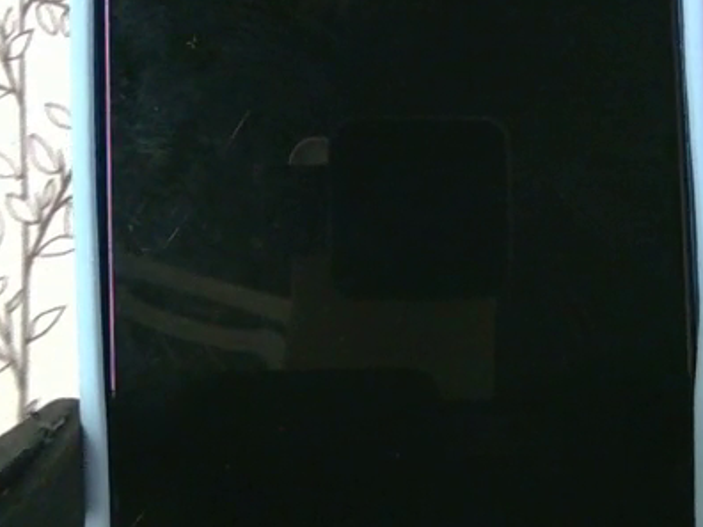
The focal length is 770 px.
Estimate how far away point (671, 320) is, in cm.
9.5
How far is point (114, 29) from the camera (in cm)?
9.6
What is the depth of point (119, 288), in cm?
9.2
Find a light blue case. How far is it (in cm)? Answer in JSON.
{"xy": [698, 36], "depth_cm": 10.0}
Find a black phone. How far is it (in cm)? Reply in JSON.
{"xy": [394, 254], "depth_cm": 9.5}
